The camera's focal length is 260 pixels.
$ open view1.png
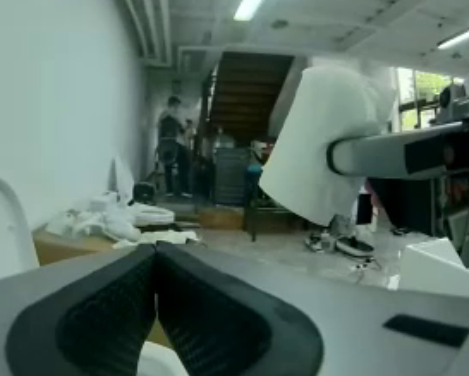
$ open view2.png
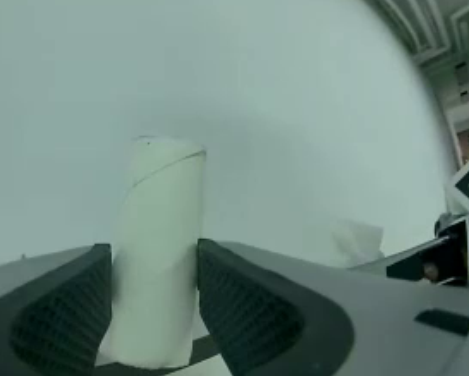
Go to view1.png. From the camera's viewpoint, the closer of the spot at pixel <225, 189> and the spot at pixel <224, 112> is the spot at pixel <225, 189>.
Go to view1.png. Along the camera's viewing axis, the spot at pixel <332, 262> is 3.05 meters out.
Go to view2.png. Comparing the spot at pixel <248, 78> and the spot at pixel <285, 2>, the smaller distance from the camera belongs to the spot at pixel <248, 78>.
